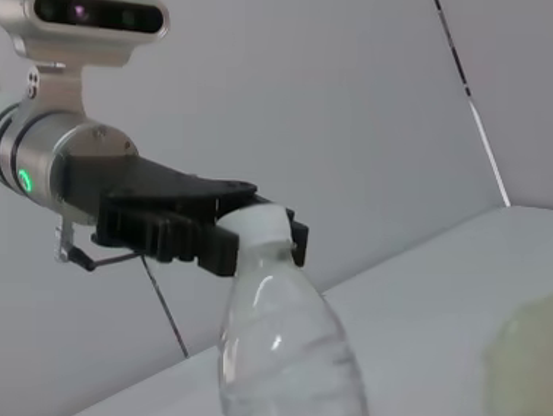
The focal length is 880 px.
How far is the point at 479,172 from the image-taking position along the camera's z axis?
1007 mm

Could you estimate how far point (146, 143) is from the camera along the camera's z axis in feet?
2.97

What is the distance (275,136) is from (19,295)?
30.9cm

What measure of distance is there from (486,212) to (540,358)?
1.637ft

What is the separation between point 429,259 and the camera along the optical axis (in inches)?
36.66

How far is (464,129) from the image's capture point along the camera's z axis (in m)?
1.00

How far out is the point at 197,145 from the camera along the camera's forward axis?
92.0 centimetres

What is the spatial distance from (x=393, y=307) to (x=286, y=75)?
0.28 m

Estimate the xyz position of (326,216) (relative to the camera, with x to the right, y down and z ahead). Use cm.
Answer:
(5.4, 1.0, 96.6)

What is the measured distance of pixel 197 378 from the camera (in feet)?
2.80

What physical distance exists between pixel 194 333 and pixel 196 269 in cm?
7.0

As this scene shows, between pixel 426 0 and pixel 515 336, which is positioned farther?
pixel 426 0

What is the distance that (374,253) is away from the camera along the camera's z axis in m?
0.98

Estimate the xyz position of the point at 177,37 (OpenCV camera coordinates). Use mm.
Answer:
(-101, -173, 902)

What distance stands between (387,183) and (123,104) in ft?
0.99

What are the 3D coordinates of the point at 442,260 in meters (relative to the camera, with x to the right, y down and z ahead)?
(0.171, 0.054, 0.908)

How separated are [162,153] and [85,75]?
0.11 m

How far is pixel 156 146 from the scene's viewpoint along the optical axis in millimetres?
908

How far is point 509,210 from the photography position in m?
0.99

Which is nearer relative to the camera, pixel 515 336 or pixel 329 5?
pixel 515 336
